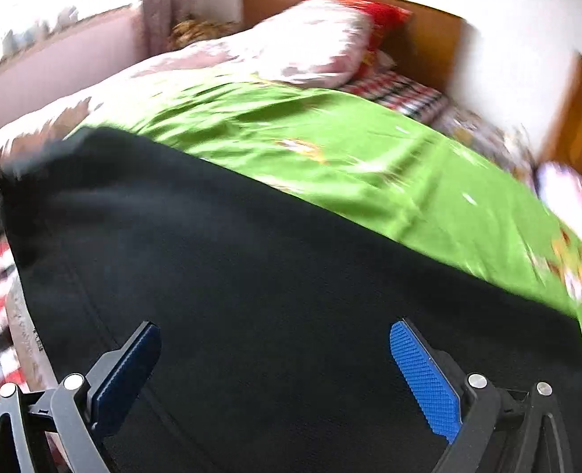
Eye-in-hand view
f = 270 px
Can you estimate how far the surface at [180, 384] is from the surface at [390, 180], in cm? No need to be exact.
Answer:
roughly 26 cm
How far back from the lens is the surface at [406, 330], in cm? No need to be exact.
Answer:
roughly 10 cm
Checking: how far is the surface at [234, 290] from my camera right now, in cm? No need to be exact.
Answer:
roughly 17 cm
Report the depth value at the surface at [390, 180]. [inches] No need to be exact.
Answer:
roughly 11 in
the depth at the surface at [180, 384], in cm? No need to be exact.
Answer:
roughly 13 cm
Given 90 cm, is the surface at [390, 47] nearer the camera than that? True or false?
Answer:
false
